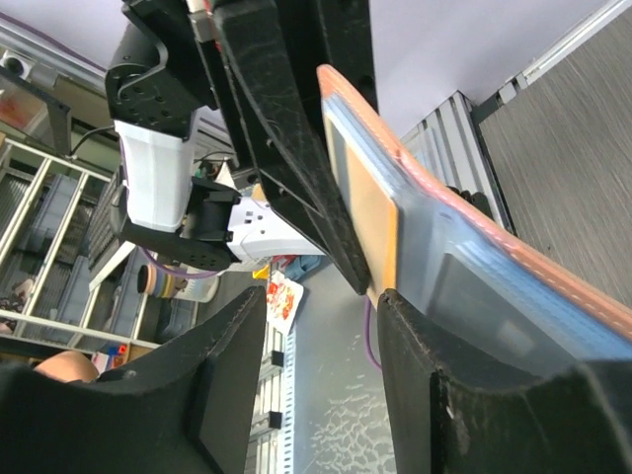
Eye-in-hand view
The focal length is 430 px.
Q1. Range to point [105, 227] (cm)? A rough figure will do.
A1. It's 76 cm away.

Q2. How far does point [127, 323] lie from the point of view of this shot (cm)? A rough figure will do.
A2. Estimated at 359 cm.

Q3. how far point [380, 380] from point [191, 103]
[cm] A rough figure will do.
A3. Best guess: 47 cm.

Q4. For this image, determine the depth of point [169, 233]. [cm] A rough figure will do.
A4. 46 cm, roughly.

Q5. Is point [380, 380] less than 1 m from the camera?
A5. Yes.

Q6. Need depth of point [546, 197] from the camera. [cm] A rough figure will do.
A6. 49 cm, roughly.

